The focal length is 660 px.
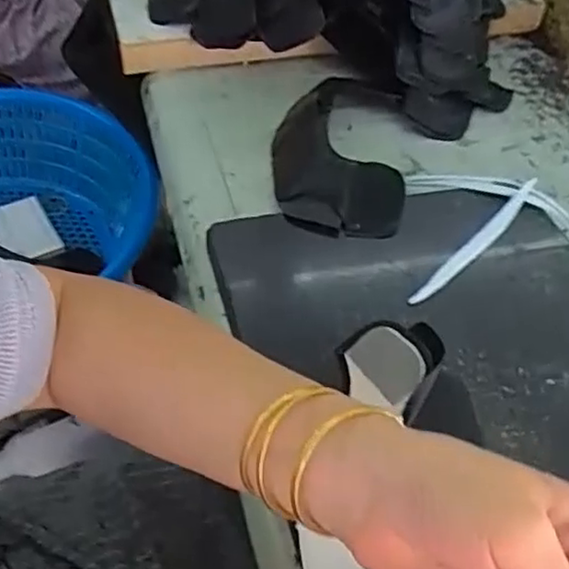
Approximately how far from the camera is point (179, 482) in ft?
1.737

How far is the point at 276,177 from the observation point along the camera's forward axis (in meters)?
0.663

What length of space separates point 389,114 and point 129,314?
1.702 feet

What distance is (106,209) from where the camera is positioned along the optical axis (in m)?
1.064

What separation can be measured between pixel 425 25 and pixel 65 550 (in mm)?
667

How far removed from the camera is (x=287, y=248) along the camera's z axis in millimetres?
585

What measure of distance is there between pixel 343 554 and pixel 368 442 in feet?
0.460

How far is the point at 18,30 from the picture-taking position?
1.156m

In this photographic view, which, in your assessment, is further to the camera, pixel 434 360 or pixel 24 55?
pixel 24 55

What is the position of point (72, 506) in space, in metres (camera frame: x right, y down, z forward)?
(-0.168, 0.175, 0.505)

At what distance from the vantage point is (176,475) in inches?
20.96

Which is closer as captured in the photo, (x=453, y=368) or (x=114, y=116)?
(x=453, y=368)

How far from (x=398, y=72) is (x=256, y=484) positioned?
0.610 metres

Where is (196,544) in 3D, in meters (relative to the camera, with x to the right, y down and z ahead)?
(-0.069, 0.203, 0.504)

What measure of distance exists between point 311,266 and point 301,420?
1.074 ft

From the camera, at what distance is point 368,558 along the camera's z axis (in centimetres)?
24.6

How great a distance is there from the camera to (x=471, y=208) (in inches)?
23.75

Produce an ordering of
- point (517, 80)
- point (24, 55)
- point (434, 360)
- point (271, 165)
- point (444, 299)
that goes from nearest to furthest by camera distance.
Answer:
1. point (434, 360)
2. point (444, 299)
3. point (271, 165)
4. point (517, 80)
5. point (24, 55)

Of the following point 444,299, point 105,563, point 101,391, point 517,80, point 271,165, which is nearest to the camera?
point 101,391

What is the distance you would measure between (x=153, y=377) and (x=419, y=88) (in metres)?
0.577

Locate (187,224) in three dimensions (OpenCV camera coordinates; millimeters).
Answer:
(-94, -57, 630)

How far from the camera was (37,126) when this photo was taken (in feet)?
3.580
